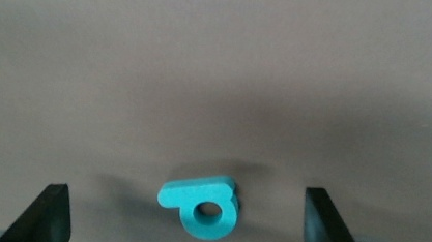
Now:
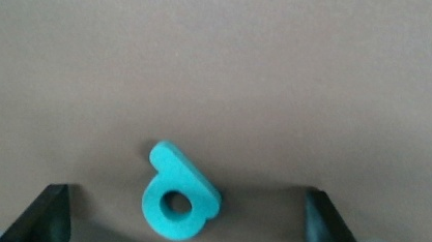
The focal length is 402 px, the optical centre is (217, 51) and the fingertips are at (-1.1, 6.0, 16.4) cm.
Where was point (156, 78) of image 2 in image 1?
[164, 68]
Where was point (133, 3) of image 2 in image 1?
[134, 6]
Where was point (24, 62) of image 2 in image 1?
[50, 70]
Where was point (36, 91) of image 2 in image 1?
[65, 94]
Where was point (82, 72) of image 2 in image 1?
[100, 72]
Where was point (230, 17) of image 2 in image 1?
[220, 4]
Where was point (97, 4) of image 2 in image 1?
[104, 12]
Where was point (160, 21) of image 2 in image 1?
[160, 19]
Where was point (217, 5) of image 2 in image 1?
out of view
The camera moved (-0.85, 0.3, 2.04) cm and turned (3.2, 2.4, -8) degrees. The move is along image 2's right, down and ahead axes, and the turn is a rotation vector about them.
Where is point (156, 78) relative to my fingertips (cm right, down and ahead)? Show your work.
In image 1: (164, 68)
Lens distortion: small
Corrected for the turn = (164, 68) rotated by (-3.2, -2.4, 8) degrees = (143, 82)
Disparity in x = 143 - 156 = -13 px
Pixels from centre = 143 - 217 = -74 px
Depth = (focal length * move right - pixels from centre * move ahead) / disparity = (402 * (-0.85) - (-74) * 2.04) / (-13) = (-341.7 - (-150.96)) / (-13) = -190.74 / (-13) = 14.7 cm
Right of the camera = (x - centre x) * depth / focal length = (156 - 217) * 14.7 / 402 = -2.2 cm
Down from the camera = (y - centre y) * depth / focal length = (78 - 51) * 14.7 / 402 = 1.0 cm
Offset = (right, down, depth) - fingertips = (-2.2, 1.0, 14.7) - (-1.1, 6.0, 16.4) = (-1.1, -5.0, -1.7) cm
Would closing now pinch that exact spot? no
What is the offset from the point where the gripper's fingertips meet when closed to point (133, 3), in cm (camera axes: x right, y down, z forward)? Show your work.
In image 1: (134, 6)
Lens distortion: small
Corrected for the turn = (134, 6) rotated by (-3.2, -2.4, 8) degrees = (122, 16)
Disparity in y = 16 - 3 = 13 px
Pixels from centre = 16 - 51 = -35 px
Depth = (focal length * move down - pixels from centre * move ahead) / disparity = (402 * 0.3 - (-35) * 2.04) / 13 = (120.6 - (-71.4)) / 13 = 192 / 13 = 14.8 cm
Right of the camera = (x - centre x) * depth / focal length = (133 - 217) * 14.8 / 402 = -3.1 cm
Down from the camera = (y - centre y) * depth / focal length = (3 - 51) * 14.8 / 402 = -1.8 cm
Offset = (right, down, depth) - fingertips = (-3.1, -1.8, 14.8) - (-1.1, 6.0, 16.4) = (-2.0, -7.8, -1.6) cm
Would closing now pinch that exact spot? no
